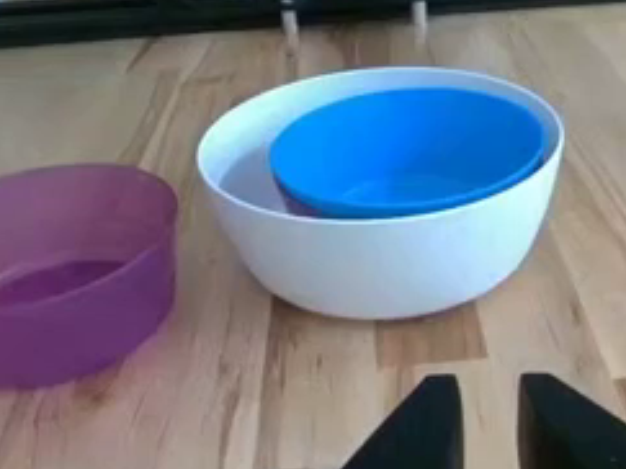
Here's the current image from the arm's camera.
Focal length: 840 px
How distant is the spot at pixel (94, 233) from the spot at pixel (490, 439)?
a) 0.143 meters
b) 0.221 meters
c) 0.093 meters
b) 0.221 meters
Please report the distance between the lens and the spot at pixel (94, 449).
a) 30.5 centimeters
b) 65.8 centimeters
a) 30.5 centimeters
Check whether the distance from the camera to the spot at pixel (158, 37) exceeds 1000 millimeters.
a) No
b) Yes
a) No
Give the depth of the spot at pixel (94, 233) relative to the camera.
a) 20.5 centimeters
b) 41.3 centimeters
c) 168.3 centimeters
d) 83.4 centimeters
b) 41.3 centimeters
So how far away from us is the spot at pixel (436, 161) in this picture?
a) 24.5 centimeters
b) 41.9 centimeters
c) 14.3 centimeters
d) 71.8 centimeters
b) 41.9 centimeters
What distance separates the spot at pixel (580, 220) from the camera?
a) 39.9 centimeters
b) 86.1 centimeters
a) 39.9 centimeters
